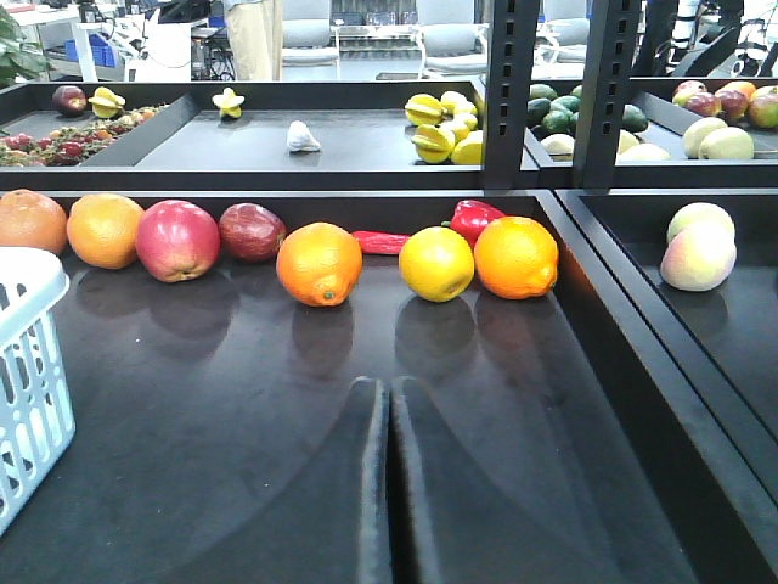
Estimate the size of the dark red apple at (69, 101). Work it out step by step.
Physical size ≈ 7.2 cm
Opposite edges: (69, 85), (69, 116)
Size in the image = 116 - 85 = 31 px
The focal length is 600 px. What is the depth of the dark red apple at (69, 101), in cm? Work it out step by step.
Distance = focal length * physical size / size in the image = 600 * 7.2 / 31 = 139.4 cm
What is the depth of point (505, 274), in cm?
65.6
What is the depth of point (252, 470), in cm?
46.0
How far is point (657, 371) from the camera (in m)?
0.457
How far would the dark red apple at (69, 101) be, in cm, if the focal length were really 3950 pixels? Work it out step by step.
Distance = focal length * physical size / size in the image = 3950 * 7.2 / 31 = 917.4 cm
